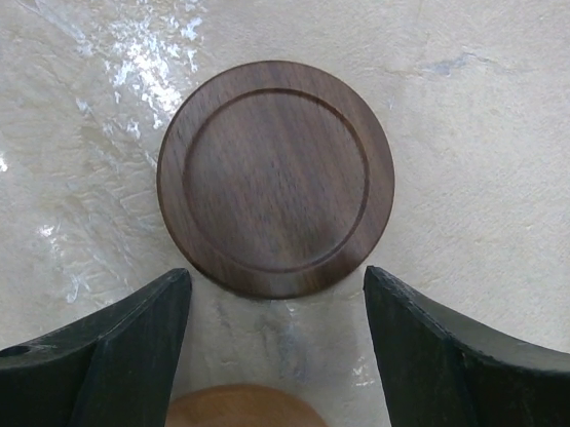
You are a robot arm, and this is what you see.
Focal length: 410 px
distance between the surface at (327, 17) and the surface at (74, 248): 5.2 in.
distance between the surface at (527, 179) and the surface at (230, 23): 5.5 in.
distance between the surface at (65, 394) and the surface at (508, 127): 7.2 in.
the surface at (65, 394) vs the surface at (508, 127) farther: The surface at (508, 127).
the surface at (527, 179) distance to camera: 6.8 in.
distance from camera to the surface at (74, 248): 5.8 in.
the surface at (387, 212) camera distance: 6.3 in.
